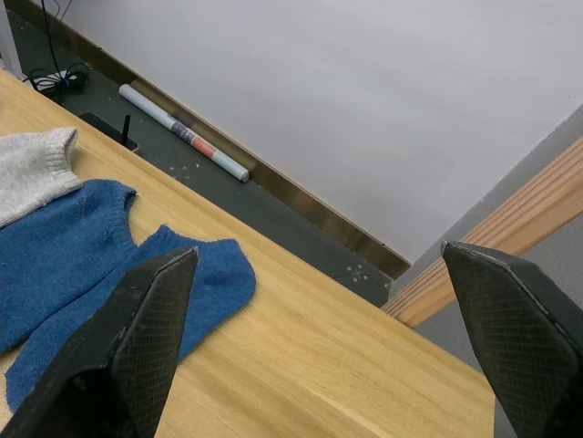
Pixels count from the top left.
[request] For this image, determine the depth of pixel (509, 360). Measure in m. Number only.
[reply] 0.073
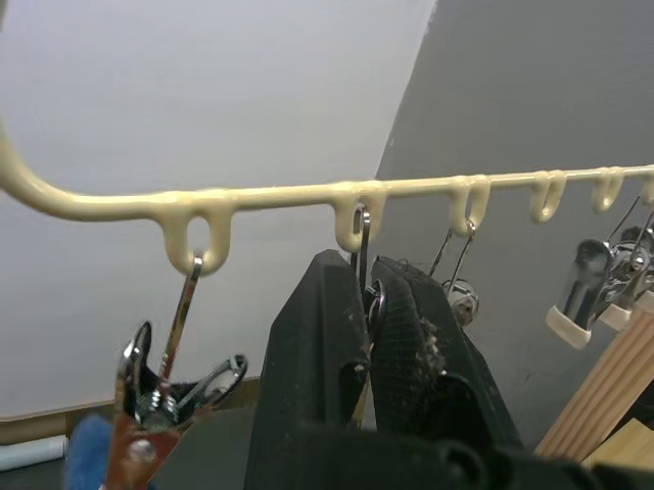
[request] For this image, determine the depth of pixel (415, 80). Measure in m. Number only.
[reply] 0.787
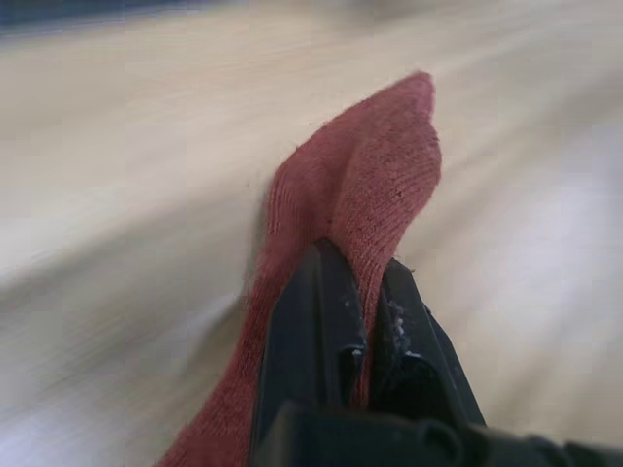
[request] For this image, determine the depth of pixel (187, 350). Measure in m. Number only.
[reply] 0.113
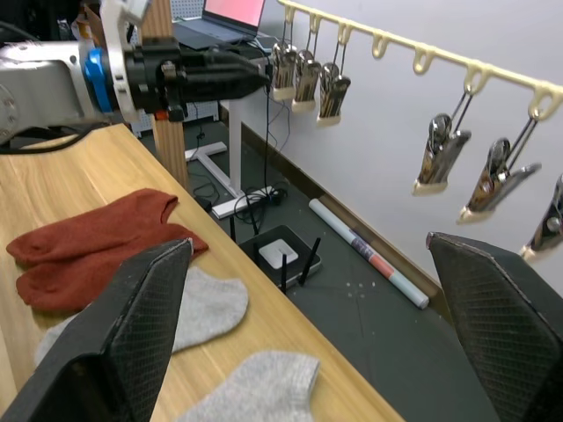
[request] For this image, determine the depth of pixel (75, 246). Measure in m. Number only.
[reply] 0.415
